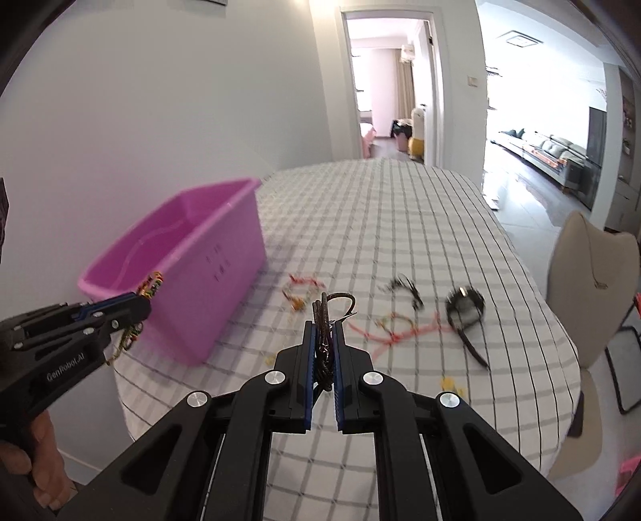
The spot at pixel column 368, row 281 or the spot at pixel column 296, row 235: which one is farther away from the camera? Tell me briefly.
=> The spot at pixel column 296, row 235 lies farther out.
Of the spot at pixel column 187, row 376 and the spot at pixel column 365, row 182, is the latter farther from the camera?
=> yes
If you stretched a string from the spot at pixel column 187, row 376 straight to the spot at pixel column 368, row 281, how long would it be? Tell me briefly.
=> Roughly 35.8 centimeters in a straight line.
Need depth of the spot at pixel column 422, row 156 from the camera. Tell me briefly.
=> 335.9 centimeters or so.
Which sits in front relative to the camera, the spot at pixel column 305, row 479 or the spot at pixel column 510, row 184? Tell me briefly.
=> The closer one is the spot at pixel column 305, row 479.
Distance, the spot at pixel column 422, row 156 to the spot at pixel column 510, row 184? Tell me briefly.
=> Somewhere around 154.1 centimeters.
